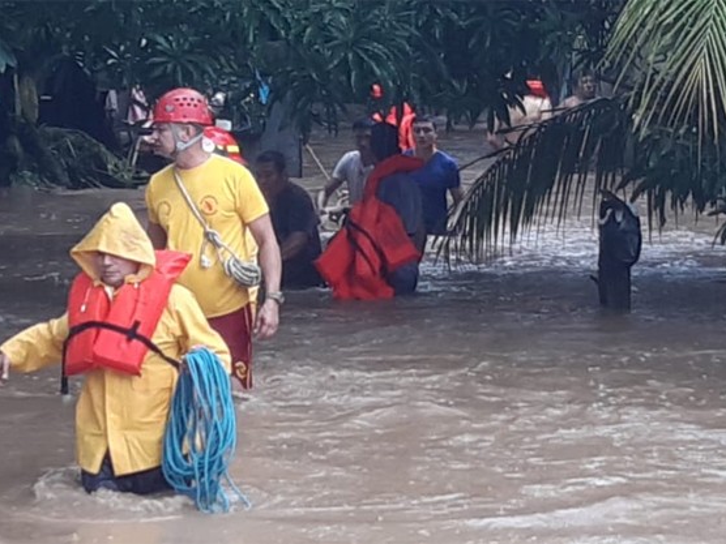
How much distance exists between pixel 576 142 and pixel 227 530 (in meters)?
5.80

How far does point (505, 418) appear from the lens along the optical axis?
865cm

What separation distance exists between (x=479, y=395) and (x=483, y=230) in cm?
328

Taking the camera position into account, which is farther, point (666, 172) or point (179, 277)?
point (666, 172)

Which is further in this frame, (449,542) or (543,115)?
(543,115)

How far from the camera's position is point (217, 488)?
682 cm

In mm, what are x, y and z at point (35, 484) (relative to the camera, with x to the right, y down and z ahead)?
(-1346, 876, 7266)

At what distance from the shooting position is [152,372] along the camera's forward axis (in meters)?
6.75

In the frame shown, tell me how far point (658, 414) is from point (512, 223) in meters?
3.60

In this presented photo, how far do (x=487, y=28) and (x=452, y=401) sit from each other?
319cm

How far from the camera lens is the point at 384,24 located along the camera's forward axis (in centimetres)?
1054

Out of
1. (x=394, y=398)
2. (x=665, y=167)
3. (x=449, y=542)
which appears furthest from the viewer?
(x=665, y=167)

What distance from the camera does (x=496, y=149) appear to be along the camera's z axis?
13235 millimetres

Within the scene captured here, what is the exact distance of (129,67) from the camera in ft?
34.4

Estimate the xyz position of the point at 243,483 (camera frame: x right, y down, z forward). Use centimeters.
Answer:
(-50, 88, 733)

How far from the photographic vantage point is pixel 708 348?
1048cm

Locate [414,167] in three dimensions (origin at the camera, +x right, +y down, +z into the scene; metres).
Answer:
(0.38, -0.76, 12.85)

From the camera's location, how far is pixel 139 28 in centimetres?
1013

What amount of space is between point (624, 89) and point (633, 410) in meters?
3.49

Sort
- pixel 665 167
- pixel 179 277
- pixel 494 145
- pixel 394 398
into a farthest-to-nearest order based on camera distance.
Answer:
1. pixel 494 145
2. pixel 665 167
3. pixel 394 398
4. pixel 179 277

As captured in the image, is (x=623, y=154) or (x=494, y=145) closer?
(x=623, y=154)

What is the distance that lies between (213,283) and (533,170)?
4220mm

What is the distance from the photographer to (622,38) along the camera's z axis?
28.8 feet
